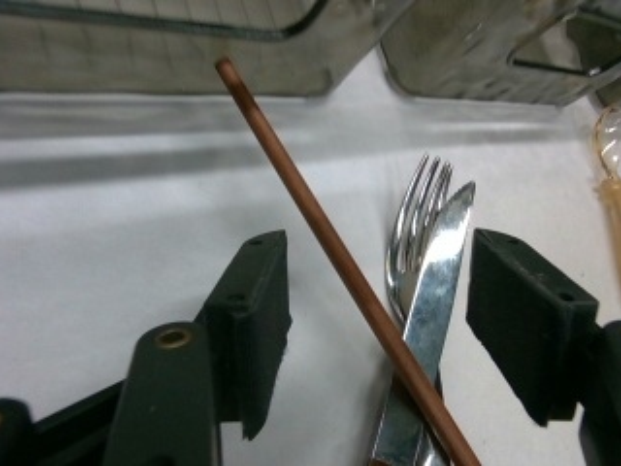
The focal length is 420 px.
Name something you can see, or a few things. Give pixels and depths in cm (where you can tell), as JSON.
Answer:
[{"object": "knife", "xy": [445, 257], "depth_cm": 14.8}, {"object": "fork", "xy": [416, 208], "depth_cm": 15.7}, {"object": "chopstick", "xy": [323, 212]}]

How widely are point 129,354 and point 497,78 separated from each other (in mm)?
179

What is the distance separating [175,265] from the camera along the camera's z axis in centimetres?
11.6

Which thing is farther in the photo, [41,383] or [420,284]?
[420,284]

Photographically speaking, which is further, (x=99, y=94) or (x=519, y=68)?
(x=519, y=68)

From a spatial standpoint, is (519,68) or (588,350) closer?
(588,350)

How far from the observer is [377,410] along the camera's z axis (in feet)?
0.426

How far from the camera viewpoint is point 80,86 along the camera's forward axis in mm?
111

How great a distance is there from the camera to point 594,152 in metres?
0.254

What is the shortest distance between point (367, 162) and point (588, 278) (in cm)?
14.2

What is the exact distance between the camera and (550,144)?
0.753 ft

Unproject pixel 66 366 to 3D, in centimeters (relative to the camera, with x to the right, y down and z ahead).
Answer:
(-5.4, 3.0, 9.8)

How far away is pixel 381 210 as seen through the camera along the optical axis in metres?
0.155

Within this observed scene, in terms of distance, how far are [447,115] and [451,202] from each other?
55 mm

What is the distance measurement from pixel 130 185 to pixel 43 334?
4.2cm

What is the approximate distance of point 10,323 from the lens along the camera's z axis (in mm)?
96

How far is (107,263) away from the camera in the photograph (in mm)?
108

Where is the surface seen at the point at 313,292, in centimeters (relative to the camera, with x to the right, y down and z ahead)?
(0.1, 1.9, 13.2)
